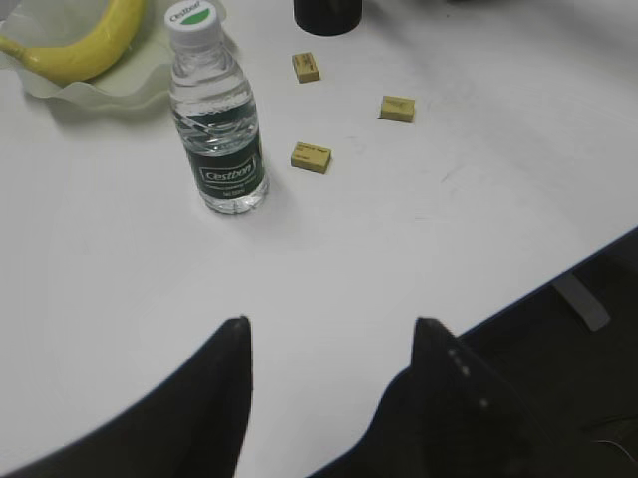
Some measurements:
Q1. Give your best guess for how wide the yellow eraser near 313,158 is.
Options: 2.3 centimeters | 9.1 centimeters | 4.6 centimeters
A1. 2.3 centimeters

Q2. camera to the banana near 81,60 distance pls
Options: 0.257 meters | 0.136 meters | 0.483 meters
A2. 0.483 meters

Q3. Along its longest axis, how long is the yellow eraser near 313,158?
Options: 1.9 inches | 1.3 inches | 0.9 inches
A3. 1.3 inches

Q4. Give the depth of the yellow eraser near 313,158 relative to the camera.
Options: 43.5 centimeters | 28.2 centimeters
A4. 43.5 centimeters

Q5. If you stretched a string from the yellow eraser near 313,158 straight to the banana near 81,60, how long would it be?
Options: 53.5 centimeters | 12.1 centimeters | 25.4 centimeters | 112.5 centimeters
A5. 25.4 centimeters

